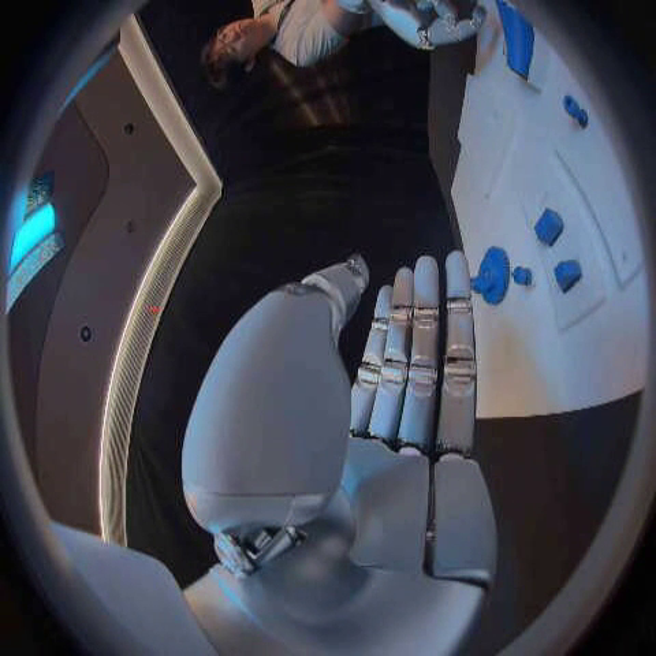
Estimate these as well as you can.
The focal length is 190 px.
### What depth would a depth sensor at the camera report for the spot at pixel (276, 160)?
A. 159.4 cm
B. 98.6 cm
B

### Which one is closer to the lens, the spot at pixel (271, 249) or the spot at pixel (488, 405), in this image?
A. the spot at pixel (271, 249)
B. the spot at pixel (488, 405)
B

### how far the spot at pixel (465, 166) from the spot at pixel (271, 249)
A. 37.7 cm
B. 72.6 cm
B

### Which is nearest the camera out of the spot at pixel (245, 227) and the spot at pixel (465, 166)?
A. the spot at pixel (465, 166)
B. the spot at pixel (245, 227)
A

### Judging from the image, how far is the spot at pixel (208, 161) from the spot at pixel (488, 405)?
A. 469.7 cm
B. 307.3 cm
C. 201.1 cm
C

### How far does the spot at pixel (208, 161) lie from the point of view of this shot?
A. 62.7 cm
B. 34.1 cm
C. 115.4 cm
C

